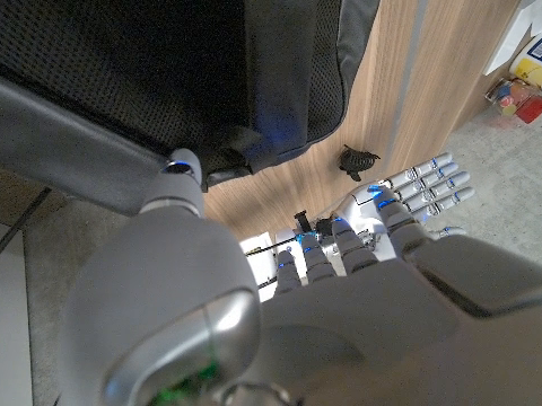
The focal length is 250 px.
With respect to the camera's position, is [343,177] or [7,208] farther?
[7,208]

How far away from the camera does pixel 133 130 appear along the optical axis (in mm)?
183

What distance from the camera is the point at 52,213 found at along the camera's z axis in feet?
3.961

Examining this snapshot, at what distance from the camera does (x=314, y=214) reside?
64.9 centimetres

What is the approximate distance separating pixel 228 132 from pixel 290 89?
0.183 ft

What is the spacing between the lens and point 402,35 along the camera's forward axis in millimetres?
369

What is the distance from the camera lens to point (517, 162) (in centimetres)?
81.6

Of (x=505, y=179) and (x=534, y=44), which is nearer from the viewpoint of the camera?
(x=534, y=44)

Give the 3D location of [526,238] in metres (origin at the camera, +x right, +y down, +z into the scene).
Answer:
(0.752, 0.097, 0.720)

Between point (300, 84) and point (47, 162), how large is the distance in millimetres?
174

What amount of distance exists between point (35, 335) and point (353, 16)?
1.370 meters

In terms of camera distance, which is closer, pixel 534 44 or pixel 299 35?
pixel 299 35

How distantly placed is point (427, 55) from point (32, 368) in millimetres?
1458

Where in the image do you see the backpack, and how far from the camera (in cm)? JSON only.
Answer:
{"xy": [116, 78], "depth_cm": 16.2}

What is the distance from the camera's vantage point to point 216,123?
0.683ft

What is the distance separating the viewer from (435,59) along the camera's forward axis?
1.476ft

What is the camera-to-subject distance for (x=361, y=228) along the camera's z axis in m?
0.378

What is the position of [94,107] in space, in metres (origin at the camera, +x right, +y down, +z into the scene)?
(-0.112, -0.055, 0.164)
